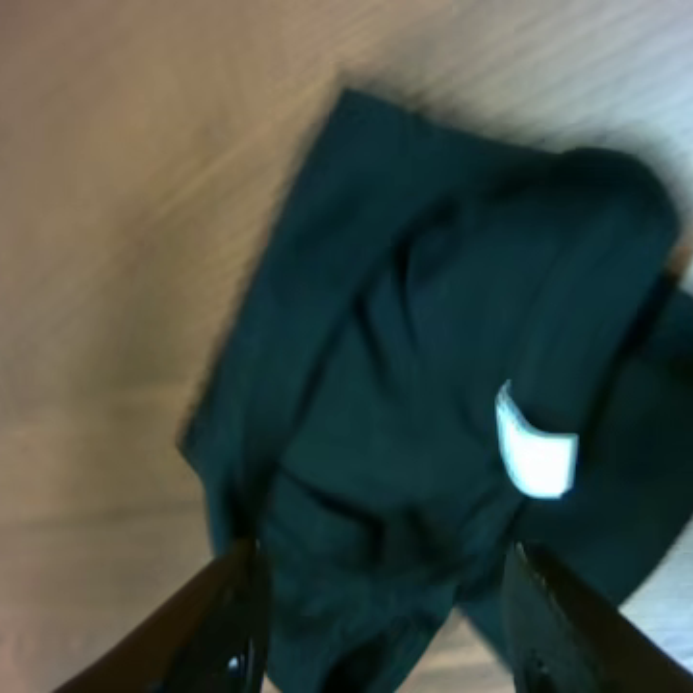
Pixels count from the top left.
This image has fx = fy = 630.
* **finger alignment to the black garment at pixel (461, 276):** Right: 24 millimetres, up: 6 millimetres
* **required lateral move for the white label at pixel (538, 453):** Right
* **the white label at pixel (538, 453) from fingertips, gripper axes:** Right: 49 millimetres, down: 46 millimetres, forward: 99 millimetres
